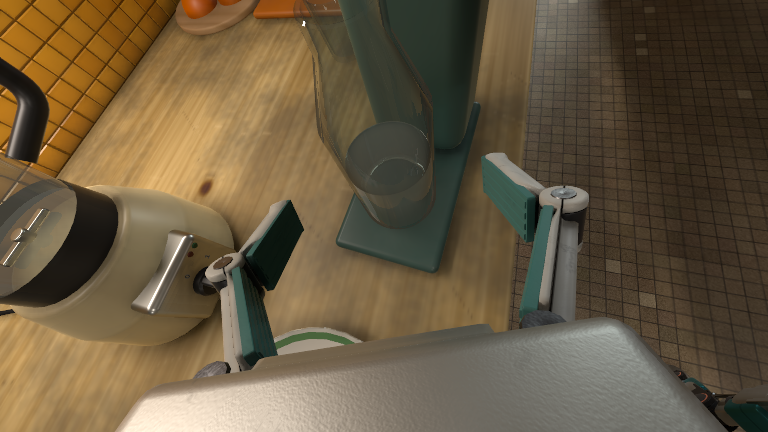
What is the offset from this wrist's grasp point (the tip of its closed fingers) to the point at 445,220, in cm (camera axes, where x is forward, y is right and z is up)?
(12.2, 6.4, -1.4)

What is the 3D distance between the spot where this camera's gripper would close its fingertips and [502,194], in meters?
0.067

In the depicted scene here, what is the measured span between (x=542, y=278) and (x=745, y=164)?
175.6 centimetres

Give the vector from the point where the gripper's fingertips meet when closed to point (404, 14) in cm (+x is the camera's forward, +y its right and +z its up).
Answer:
(1.4, 1.2, 12.6)

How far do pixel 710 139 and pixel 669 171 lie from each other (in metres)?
0.237

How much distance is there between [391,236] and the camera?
29.9 centimetres

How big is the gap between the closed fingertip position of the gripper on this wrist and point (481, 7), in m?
0.149

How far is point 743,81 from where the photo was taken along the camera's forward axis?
4.063ft

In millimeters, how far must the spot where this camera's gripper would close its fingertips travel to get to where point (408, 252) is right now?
128

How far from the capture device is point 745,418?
0.584 meters

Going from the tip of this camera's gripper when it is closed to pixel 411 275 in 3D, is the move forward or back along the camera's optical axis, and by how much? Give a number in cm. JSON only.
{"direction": "forward", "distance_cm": 12.3}

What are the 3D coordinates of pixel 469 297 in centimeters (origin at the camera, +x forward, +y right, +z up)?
(27.6, 8.5, -8.1)

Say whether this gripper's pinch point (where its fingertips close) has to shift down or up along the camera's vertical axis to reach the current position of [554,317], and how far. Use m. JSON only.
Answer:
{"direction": "down", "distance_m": 0.030}

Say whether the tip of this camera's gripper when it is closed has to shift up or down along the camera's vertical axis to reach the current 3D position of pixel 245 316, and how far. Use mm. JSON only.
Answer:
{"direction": "down", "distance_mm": 44}

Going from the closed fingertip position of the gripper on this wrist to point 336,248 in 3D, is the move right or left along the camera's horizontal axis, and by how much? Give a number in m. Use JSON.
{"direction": "left", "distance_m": 0.057}

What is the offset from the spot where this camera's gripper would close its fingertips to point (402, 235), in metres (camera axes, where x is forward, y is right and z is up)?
(0.125, 0.018, -0.031)

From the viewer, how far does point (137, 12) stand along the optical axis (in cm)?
53.9

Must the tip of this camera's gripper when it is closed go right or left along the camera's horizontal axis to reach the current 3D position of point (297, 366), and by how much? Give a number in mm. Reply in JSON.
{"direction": "left", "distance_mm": 18}

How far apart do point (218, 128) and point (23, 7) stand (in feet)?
1.050

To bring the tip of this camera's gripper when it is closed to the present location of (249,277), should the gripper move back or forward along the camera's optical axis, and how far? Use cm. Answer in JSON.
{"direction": "back", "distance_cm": 4.1}
